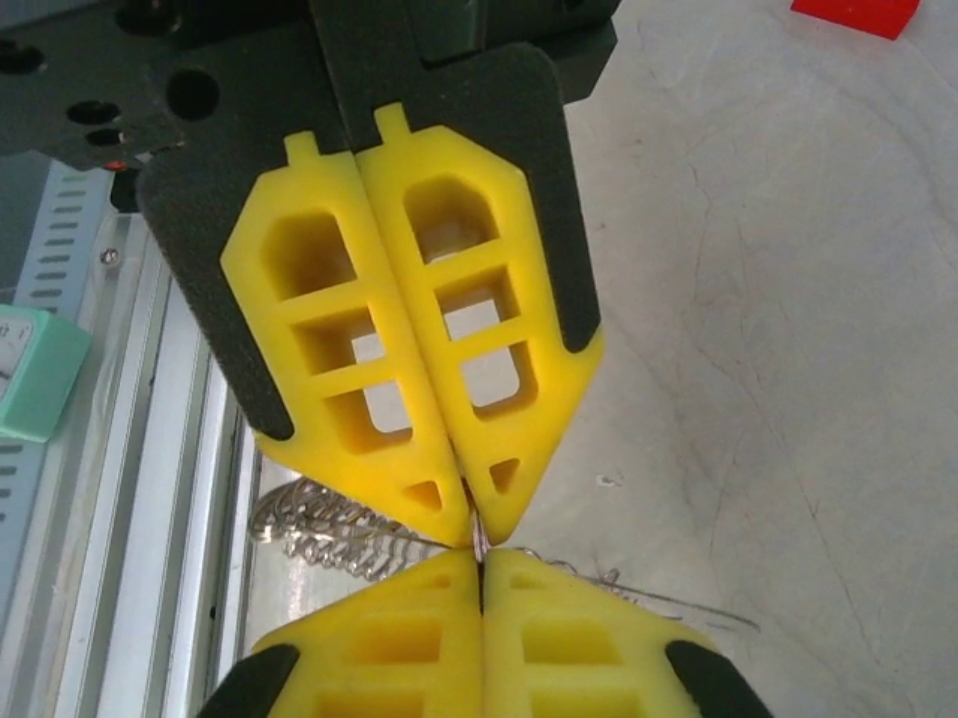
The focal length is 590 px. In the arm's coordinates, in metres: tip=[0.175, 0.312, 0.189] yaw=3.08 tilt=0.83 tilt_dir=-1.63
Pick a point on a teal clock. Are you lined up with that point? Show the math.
Teal clock: pixel (41, 347)
Where the gripper would land, going straight down: (484, 587)
Offset right in the picture ~ -0.211 m
Offset up in the picture ~ 0.107 m
Picture right, in the arm's axes = (cos(yaw), sin(yaw)) = (cos(3.08), sin(3.08)) = (-0.998, 0.062)
Picture up, in the arm's axes = (-sin(yaw), cos(yaw)) = (-0.062, -0.998)
Move = offset right * picture right + offset up * picture up = -0.211 * (-0.998, 0.062) + 0.107 * (-0.062, -0.998) = (0.204, -0.120) m
New position = tip + move = (0.175, 0.312) + (0.204, -0.120) = (0.379, 0.192) m
Distance to move = sqrt(0.204**2 + (-0.120)**2) = 0.237 m
Lined up (within 0.02 m)? 0.237 >= 0.02, so no
